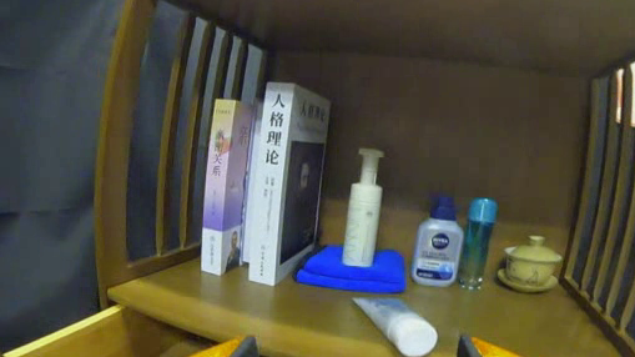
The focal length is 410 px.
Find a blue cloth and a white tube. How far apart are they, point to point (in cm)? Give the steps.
Blue cloth: at (323, 271), depth ≈ 49.9 cm
White tube: at (412, 333), depth ≈ 32.5 cm
Difference in the image plane ≈ 9.6 cm
Depth difference = 49.9 - 32.5 = 17.4 cm
Total distance = sqrt(difference in the image plane^2 + depth difference^2) = sqrt(9.6^2 + 17.4^2) = 19.9 cm
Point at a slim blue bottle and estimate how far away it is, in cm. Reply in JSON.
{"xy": [484, 209], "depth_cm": 51.7}
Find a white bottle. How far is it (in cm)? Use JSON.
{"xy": [362, 194], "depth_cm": 55.0}
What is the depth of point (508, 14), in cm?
38.6
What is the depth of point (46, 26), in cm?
67.2
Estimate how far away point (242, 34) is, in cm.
55.8
